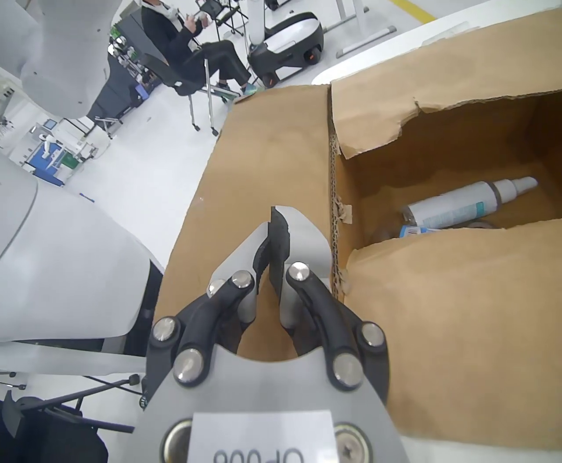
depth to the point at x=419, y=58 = 18.2cm
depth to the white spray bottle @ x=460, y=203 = 22.3cm
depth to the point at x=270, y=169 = 19.5cm
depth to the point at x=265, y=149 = 21.0cm
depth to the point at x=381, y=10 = 176.2cm
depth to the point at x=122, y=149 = 327.0cm
